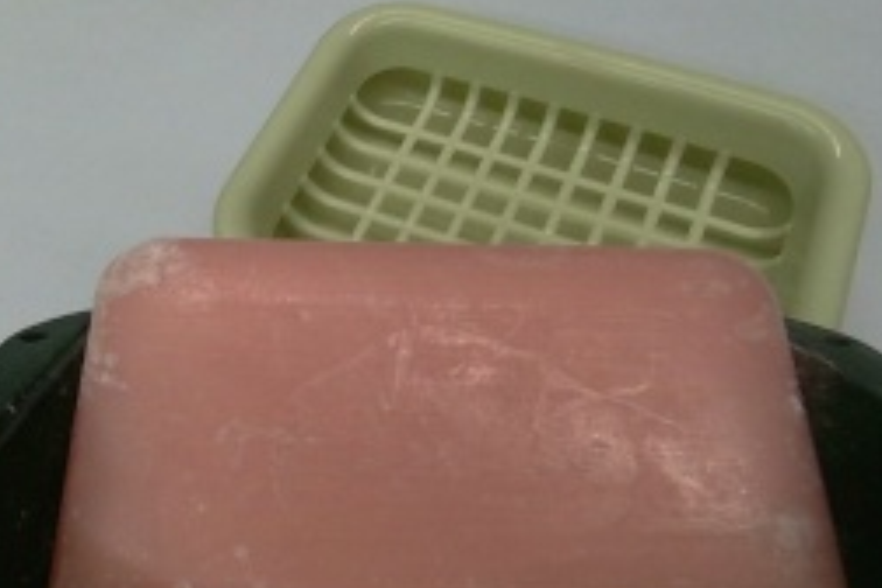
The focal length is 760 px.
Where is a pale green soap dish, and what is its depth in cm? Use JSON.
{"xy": [460, 131], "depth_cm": 18.3}
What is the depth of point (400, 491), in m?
0.069
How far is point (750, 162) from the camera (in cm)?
16.5
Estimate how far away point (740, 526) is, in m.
0.067
